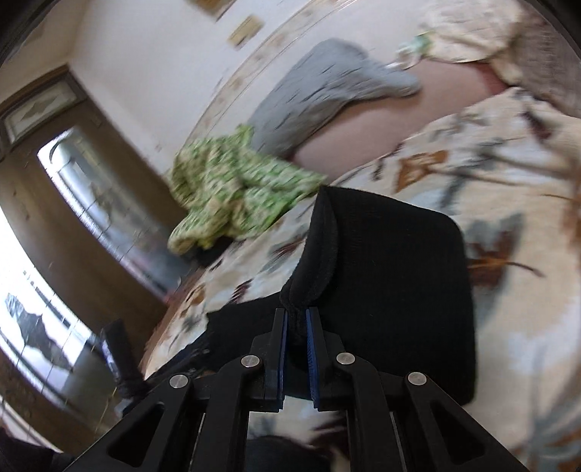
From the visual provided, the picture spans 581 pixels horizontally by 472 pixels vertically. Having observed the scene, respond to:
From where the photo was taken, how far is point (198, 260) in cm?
94.0

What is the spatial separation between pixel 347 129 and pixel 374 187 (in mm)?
274

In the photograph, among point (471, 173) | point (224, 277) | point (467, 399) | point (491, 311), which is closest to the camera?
point (467, 399)

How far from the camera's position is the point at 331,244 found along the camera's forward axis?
147 mm

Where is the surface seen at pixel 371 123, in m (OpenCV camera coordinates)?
(0.220, -0.317, 0.574)

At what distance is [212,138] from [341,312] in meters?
0.798

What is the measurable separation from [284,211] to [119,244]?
1029 mm

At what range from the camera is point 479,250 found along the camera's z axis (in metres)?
0.178

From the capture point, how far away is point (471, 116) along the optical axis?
1.131ft

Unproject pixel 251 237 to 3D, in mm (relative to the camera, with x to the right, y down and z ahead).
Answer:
(-127, 5, 759)

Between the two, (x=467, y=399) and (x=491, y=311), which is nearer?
(x=467, y=399)

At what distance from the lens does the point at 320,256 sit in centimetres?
14.4

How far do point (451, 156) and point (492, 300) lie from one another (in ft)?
0.974

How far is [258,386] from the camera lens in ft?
0.214

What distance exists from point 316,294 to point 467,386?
0.123 meters

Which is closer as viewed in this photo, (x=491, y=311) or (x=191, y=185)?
(x=491, y=311)

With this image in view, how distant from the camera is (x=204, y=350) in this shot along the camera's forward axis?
0.749 feet

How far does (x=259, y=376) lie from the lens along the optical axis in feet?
0.228

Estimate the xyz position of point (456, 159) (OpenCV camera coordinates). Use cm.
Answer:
(27.7, -13.6, 30.8)

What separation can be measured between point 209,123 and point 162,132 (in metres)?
0.392

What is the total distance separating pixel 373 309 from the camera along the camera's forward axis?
0.406 feet

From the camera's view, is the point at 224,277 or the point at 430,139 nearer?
the point at 430,139

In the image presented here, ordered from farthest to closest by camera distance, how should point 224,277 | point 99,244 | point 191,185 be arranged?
1. point 99,244
2. point 191,185
3. point 224,277
